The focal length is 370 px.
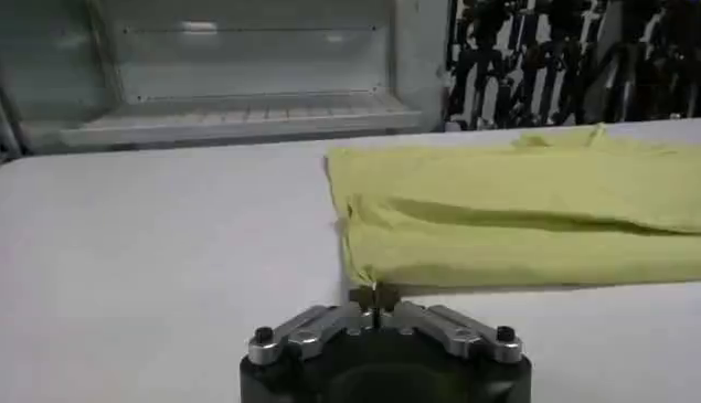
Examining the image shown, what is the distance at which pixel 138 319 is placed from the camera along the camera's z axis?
0.711ft

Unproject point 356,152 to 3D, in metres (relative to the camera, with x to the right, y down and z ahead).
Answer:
(0.007, -0.062, 0.470)

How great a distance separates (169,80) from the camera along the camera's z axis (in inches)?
46.71

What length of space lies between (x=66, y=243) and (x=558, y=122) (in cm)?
149.6

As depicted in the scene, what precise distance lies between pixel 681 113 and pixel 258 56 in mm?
1462

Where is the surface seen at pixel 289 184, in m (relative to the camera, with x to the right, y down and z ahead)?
(-0.066, -0.018, 0.397)

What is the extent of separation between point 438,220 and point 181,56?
45.47 inches

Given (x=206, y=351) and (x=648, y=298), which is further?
(x=648, y=298)

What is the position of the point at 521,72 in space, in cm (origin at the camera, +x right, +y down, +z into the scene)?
(52.7, -39.8, 112.0)

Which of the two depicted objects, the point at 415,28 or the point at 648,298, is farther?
the point at 415,28

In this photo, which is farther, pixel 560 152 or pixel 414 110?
pixel 414 110

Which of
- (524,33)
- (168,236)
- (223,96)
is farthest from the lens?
(223,96)

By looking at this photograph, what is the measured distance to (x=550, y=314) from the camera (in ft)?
0.71

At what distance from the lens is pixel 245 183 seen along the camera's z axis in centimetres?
40.0

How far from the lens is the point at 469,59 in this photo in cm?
115.8

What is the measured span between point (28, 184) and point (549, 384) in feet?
1.70

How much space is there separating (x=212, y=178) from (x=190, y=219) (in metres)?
0.10

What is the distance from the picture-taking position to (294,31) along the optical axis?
1.20 meters

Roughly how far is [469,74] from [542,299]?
3.495 feet

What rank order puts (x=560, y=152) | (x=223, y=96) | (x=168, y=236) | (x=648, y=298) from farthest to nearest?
(x=223, y=96) → (x=560, y=152) → (x=168, y=236) → (x=648, y=298)

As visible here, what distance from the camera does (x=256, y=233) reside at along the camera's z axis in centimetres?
30.6

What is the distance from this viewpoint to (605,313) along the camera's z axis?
0.22 metres

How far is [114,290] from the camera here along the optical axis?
0.24 m
